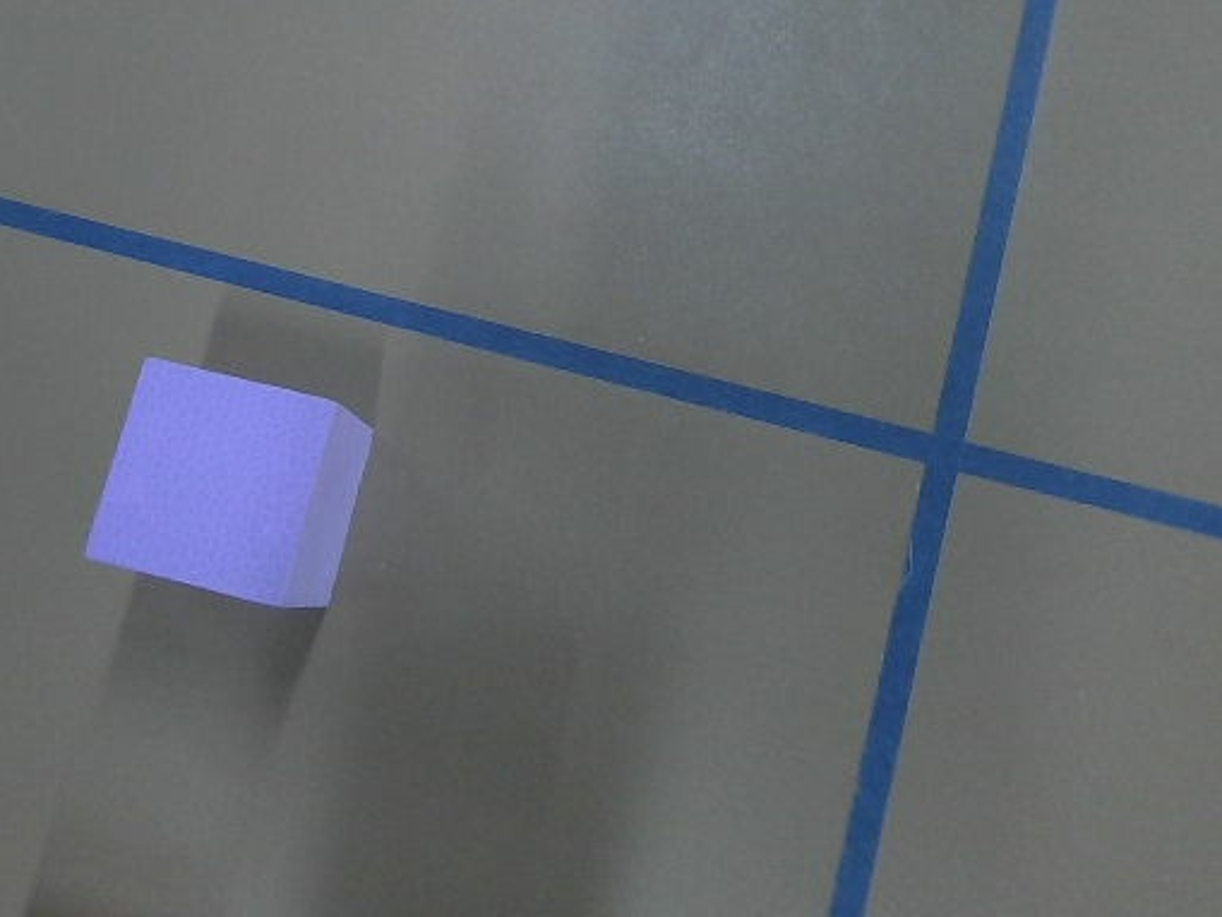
**Is the breadth of the purple block at column 231, row 483 smaller than 0.1 m?**
yes

